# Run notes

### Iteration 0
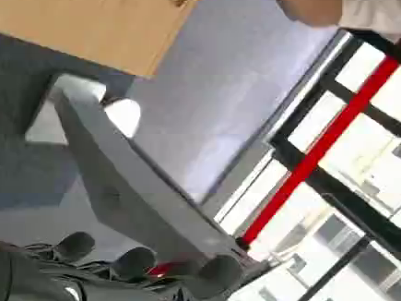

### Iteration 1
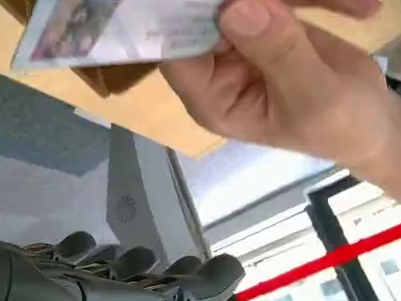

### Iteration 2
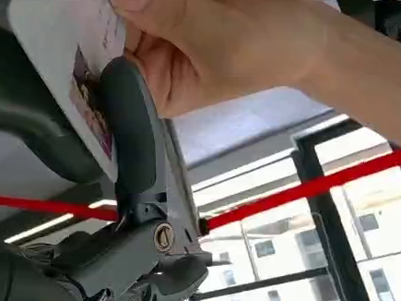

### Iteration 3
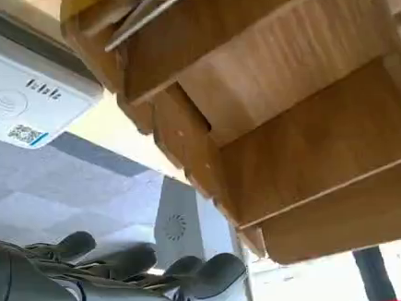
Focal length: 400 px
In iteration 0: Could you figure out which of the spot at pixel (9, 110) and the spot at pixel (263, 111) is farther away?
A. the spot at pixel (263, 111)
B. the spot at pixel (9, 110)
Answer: A. the spot at pixel (263, 111)
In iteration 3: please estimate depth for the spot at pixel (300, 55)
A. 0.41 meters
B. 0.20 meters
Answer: B. 0.20 meters
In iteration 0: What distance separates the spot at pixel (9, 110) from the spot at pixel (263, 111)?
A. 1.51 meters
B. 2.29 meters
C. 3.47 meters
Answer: B. 2.29 meters
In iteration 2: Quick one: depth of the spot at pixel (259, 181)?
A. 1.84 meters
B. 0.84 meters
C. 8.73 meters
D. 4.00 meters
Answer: D. 4.00 meters
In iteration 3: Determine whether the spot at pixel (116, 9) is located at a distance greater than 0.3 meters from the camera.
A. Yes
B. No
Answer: B. No
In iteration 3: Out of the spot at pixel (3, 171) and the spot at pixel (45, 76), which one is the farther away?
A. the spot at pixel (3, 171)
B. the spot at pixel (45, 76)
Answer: A. the spot at pixel (3, 171)
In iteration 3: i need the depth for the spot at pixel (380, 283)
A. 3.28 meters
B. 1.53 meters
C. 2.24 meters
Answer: A. 3.28 meters
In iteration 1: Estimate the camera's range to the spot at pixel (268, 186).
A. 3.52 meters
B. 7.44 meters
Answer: A. 3.52 meters
